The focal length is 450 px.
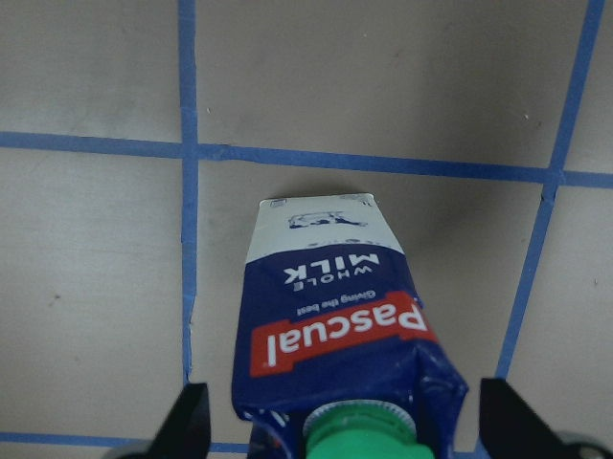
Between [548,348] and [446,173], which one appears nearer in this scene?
[446,173]

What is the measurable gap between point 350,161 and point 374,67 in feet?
0.19

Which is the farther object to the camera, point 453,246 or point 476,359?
point 476,359

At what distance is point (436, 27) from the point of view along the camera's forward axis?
0.26 meters

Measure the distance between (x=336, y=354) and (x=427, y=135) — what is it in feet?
0.63

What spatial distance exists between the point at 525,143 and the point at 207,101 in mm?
203

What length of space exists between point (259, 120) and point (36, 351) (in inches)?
9.36

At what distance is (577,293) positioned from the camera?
32.3cm

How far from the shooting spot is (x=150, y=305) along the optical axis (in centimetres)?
31.8

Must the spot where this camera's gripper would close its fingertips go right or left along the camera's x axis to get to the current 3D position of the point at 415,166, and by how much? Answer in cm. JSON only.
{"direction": "right", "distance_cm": 5.7}

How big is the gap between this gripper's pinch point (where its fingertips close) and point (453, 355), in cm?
20.6

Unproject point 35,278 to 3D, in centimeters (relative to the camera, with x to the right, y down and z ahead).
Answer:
(-18.9, 3.4, 30.9)

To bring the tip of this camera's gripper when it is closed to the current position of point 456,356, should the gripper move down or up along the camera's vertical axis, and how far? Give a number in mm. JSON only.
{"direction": "down", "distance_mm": 39}

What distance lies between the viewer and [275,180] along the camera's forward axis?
28.9 centimetres

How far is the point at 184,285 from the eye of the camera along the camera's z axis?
0.31 metres

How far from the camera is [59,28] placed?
0.841ft

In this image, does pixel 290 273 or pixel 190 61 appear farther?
pixel 190 61

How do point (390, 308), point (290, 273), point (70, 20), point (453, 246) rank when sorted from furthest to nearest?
point (453, 246), point (70, 20), point (290, 273), point (390, 308)

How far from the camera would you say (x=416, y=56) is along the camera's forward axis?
10.49 inches

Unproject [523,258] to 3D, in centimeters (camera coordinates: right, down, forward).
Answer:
(15.1, 2.0, 31.2)

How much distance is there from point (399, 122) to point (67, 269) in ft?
0.80

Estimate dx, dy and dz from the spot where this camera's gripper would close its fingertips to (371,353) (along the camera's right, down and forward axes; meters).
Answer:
(0.006, -0.022, -0.033)

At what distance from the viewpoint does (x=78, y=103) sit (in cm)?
27.1

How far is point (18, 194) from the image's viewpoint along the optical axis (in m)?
0.29

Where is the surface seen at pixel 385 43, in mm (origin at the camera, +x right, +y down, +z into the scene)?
(46, -110, 264)

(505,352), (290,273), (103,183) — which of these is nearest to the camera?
(290,273)

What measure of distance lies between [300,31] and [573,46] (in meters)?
0.16
